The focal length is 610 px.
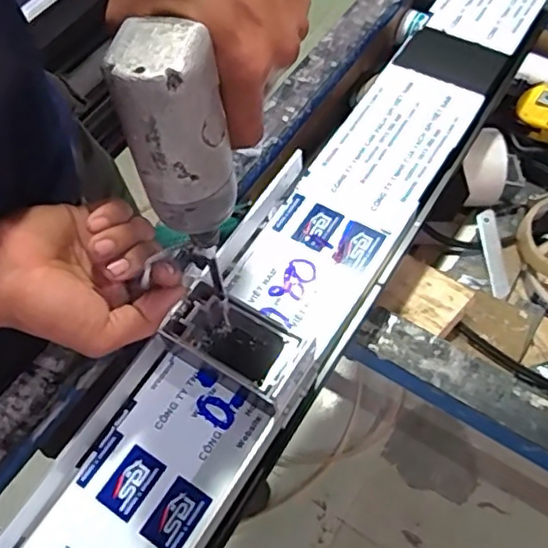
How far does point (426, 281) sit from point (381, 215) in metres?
0.105

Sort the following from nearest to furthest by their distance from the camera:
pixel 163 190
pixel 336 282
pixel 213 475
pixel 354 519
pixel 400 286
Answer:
pixel 163 190 < pixel 213 475 < pixel 336 282 < pixel 400 286 < pixel 354 519

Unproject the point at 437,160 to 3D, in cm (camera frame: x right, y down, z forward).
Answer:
(14.7, -10.2, 54.5)

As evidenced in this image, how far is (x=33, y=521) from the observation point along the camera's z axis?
417 mm

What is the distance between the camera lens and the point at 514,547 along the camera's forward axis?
3.784 ft

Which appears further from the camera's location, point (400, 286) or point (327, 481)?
point (327, 481)

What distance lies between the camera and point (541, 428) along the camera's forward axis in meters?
0.479

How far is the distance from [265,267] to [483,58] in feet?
1.066

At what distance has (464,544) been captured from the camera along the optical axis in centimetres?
115.7

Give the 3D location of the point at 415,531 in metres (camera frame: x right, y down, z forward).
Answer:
(0.267, 0.485, 1.171)

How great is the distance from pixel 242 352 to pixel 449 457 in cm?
90.0

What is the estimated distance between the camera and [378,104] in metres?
0.584

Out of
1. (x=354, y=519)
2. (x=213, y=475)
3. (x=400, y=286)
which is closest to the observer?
(x=213, y=475)

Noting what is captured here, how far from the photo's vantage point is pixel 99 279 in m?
0.409

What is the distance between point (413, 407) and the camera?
1.285 metres

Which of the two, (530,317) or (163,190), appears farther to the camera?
(530,317)

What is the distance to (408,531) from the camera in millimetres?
1171

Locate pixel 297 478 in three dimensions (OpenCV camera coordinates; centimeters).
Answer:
(4.7, 40.5, 122.7)

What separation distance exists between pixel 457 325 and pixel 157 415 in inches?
11.97

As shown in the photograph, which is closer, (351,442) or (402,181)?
(402,181)

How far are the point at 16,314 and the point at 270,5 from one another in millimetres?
221

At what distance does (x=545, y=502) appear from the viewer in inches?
46.76

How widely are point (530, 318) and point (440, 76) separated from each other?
0.258m
